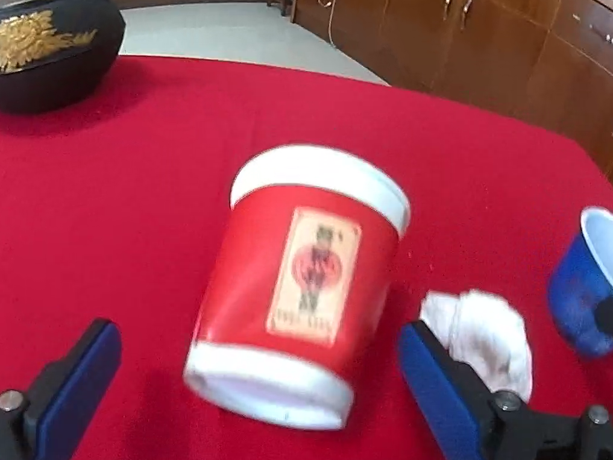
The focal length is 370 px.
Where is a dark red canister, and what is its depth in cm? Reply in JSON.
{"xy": [295, 299], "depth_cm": 9.9}
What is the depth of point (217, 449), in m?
0.112
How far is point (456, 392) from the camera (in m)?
0.073
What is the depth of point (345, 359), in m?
0.093
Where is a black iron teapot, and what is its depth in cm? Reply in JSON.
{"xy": [40, 46], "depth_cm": 19.8}
